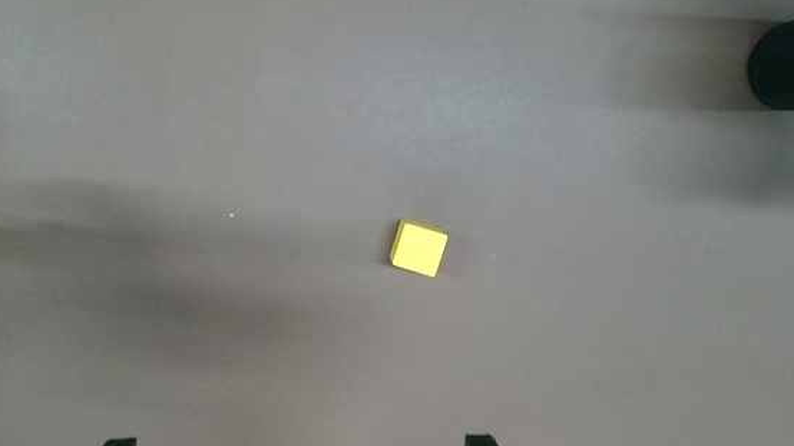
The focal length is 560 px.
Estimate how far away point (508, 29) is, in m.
0.612
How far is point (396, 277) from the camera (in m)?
0.662
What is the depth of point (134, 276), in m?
0.674
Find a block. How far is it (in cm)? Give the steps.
Location: (420, 248)
Edge pixels: (392, 240), (441, 256)
Span in pixels = sqrt((441 - 392)^2 + (256 - 240)^2) = 52 px
Actual span: about 5.6 cm
Distance from the camera = focal length * actual span / span in pixels = 560 * 5.6 / 52 = 60.3 cm
